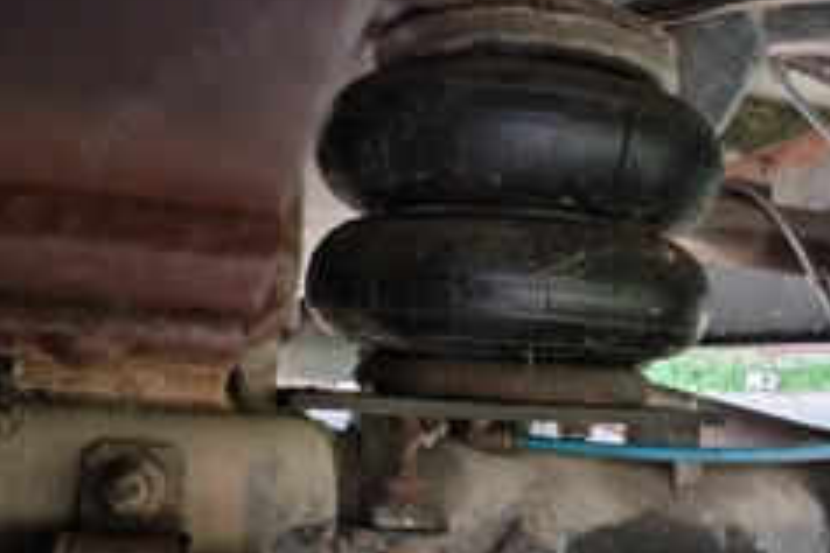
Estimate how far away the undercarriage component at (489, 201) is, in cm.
43.0
